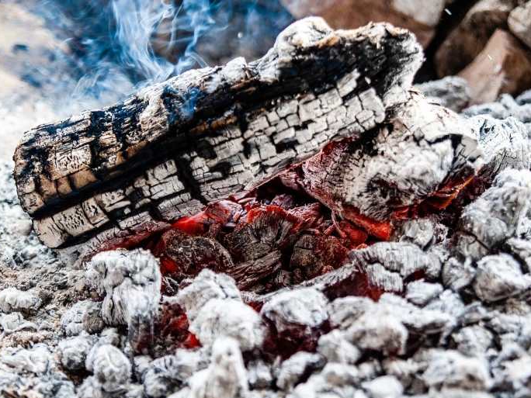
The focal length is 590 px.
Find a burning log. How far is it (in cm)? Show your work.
Location: (206, 133)
Opposite edges: (23, 208), (418, 46)
Size in the image = sqrt((418 - 23)^2 + (208 - 46)^2) = 427 px
True size: about 30.0 cm
Distance from the camera = focal length * true size / size in the image = 590 * 30.0 / 427 = 41.5 cm
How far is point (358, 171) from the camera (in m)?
0.44
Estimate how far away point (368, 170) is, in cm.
42.9
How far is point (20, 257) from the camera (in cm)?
53.5
